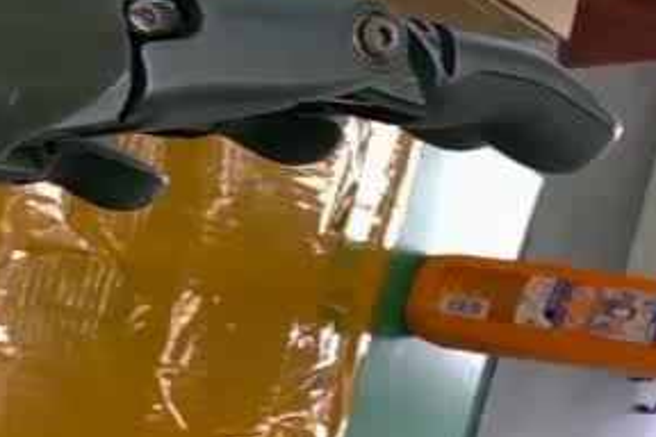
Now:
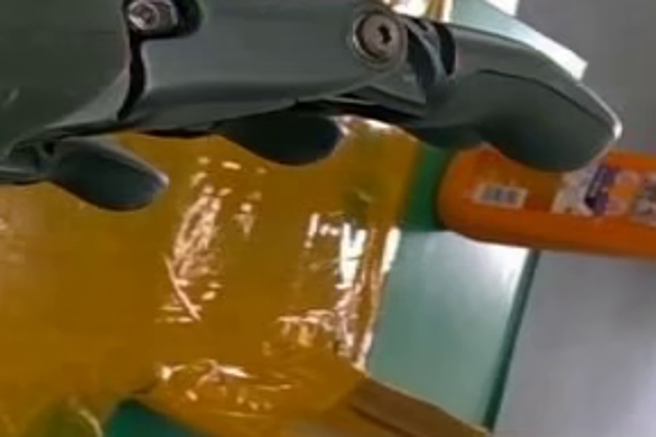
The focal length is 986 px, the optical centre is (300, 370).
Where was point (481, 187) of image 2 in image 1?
[447, 298]
